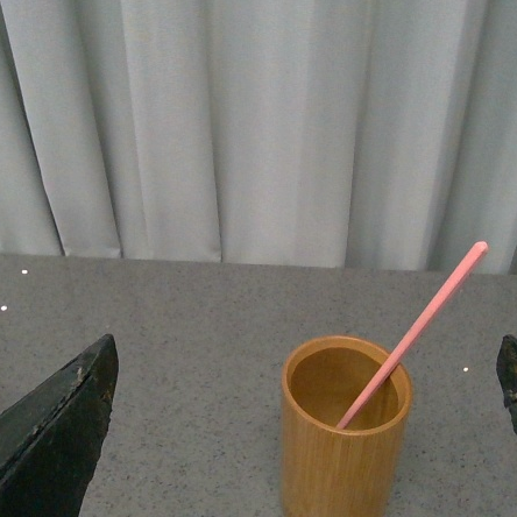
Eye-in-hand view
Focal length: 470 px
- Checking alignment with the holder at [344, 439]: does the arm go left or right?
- Right.
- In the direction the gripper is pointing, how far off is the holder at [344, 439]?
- 9.6 centimeters.
